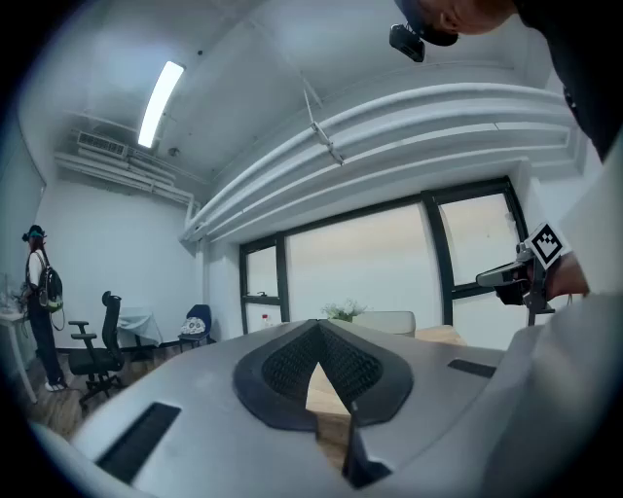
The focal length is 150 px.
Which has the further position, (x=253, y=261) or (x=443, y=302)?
(x=253, y=261)

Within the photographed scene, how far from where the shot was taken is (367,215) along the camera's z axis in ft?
4.469

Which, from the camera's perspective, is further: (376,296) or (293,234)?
(293,234)

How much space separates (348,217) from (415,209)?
0.635m

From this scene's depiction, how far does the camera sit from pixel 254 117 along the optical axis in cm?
144.0

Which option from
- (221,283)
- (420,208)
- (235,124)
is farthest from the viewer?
(221,283)

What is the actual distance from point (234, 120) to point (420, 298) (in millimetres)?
2868

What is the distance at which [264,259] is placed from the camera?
6.594ft

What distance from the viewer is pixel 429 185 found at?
966 millimetres

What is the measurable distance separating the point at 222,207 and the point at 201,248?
46.23 inches

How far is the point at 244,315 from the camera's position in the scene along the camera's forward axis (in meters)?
2.060

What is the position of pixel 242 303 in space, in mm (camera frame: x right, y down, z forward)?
(-1098, 871, 2093)

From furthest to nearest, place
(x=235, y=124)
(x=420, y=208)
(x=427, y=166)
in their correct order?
(x=235, y=124) → (x=420, y=208) → (x=427, y=166)

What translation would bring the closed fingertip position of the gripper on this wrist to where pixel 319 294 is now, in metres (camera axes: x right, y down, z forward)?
(0.063, 0.436, 1.415)

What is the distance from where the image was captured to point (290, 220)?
1.542 m

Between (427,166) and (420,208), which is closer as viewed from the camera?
(427,166)

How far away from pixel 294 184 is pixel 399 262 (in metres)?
1.175

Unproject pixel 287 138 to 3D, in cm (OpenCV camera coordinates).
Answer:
(-30.2, -130.5, 149.3)

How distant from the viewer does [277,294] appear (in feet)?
5.758

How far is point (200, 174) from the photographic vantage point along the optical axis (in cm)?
217.6

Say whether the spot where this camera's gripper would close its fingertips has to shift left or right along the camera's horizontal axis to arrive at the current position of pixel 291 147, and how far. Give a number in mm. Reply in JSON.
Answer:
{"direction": "left", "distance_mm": 149}

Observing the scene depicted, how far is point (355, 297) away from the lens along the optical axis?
1.328 m

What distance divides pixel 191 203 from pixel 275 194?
1.955m

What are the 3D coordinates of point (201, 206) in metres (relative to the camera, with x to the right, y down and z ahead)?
(-2.097, -0.790, 2.338)

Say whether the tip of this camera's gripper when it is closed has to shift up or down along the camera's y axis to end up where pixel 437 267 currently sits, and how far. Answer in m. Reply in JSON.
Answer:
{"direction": "down", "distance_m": 0.107}

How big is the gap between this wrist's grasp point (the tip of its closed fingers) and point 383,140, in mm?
1132

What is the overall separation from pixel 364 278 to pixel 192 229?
244.3cm
